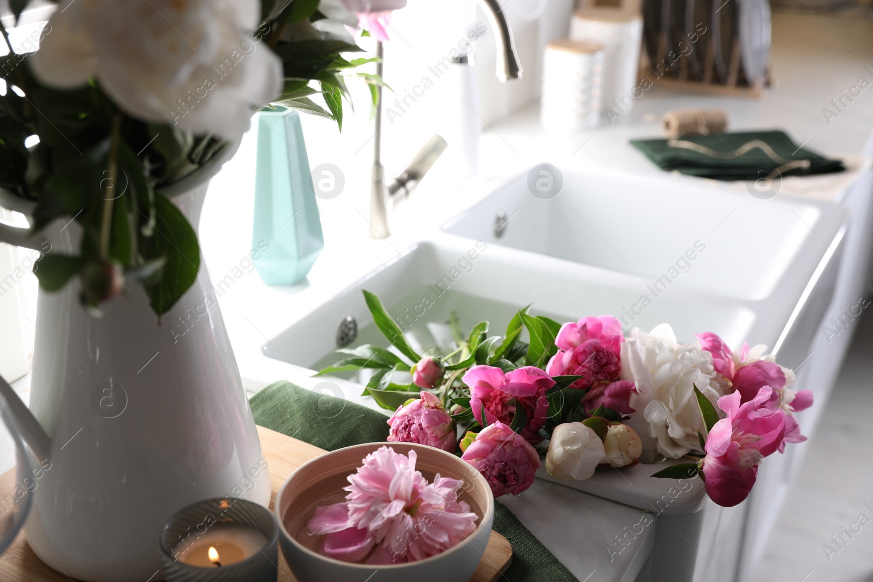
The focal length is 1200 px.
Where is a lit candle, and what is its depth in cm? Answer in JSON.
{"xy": [220, 545], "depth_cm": 83.9}
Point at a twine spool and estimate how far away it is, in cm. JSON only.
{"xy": [694, 122], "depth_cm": 173.8}
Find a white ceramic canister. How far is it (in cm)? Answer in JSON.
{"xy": [571, 84], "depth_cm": 173.7}
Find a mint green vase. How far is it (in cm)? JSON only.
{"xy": [283, 201], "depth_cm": 123.8}
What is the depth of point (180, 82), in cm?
71.4
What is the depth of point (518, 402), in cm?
94.1
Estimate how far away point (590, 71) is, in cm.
172.4
